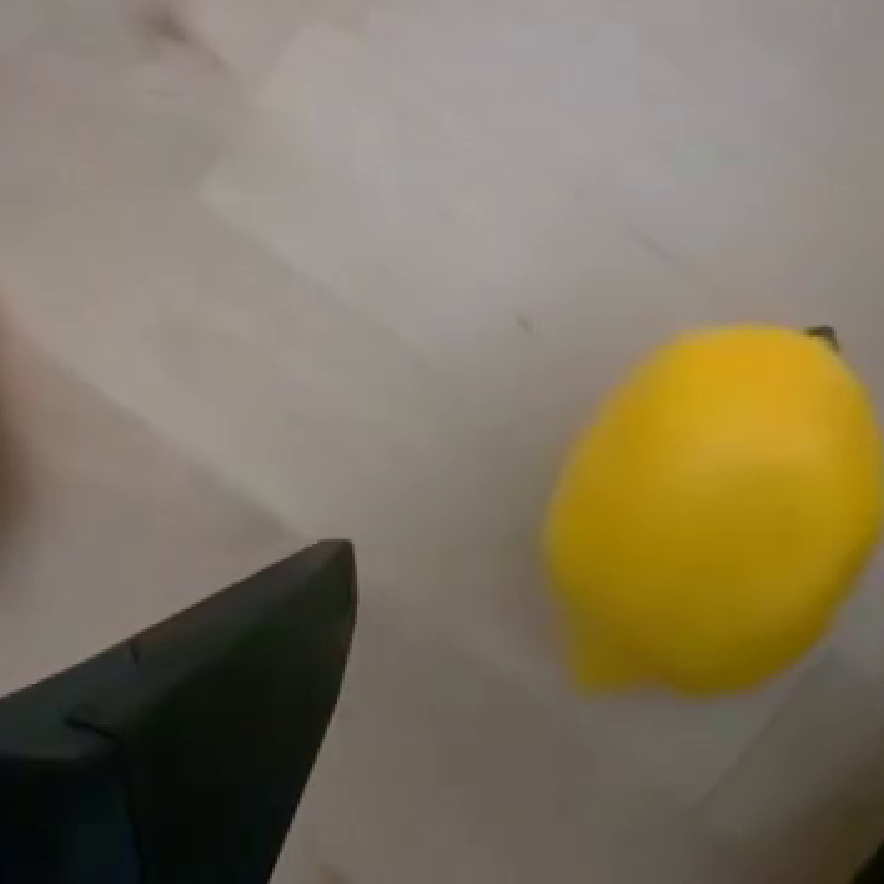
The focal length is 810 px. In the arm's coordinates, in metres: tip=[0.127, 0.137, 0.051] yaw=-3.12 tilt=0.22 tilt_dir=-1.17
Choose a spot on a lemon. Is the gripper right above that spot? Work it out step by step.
Lemon: pixel (720, 505)
Spot straight below the gripper: (638, 535)
Offset right in the picture ≈ 0.013 m
Offset up in the picture ≈ 0.006 m
Picture right, in the arm's axes = (cos(yaw), sin(yaw)) = (cos(-3.12), sin(-3.12)) = (-1.000, -0.022)
Picture up, in the arm's axes = (-sin(yaw), cos(yaw)) = (0.022, -1.000)
Move = offset right · picture right + offset up · picture up = 0.013 · (-1.000, -0.022) + 0.006 · (0.022, -1.000) = (-0.013, -0.006) m
Goal = tip + move = (0.127, 0.137) + (-0.013, -0.006) = (0.114, 0.131) m
Distance to move = √((-0.013)² + (-0.006)²) = 0.014 m
Lined up (within 0.02 m)? 0.014 < 0.02, so yes
